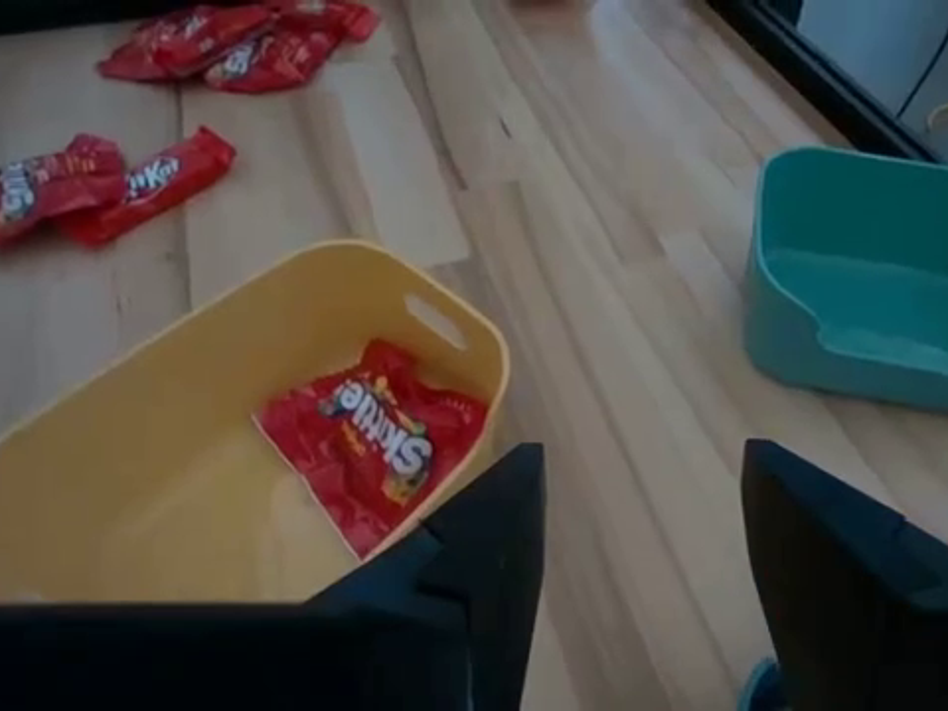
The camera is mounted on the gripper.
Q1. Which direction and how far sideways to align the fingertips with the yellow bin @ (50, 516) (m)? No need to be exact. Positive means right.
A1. -0.18

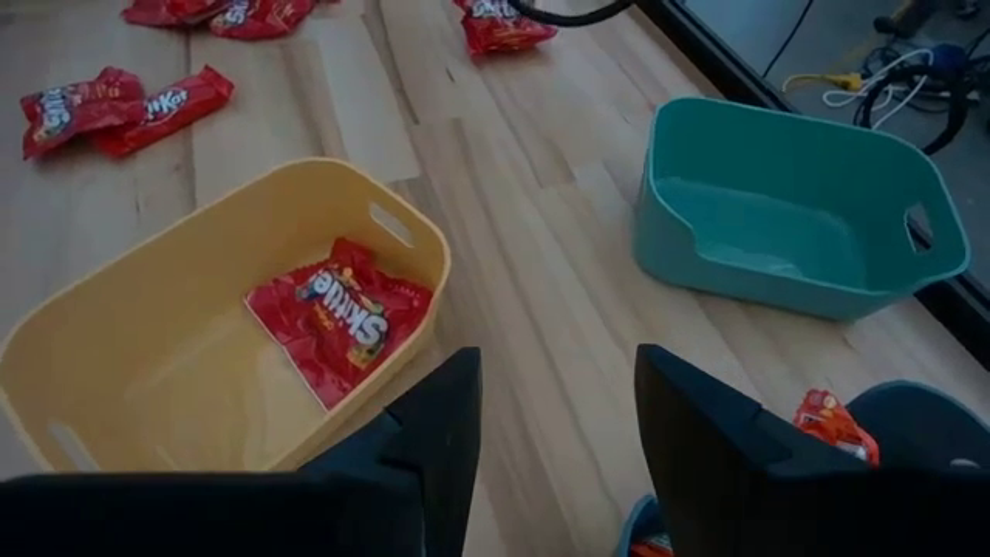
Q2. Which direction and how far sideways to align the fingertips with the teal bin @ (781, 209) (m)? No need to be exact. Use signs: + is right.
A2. 0.17

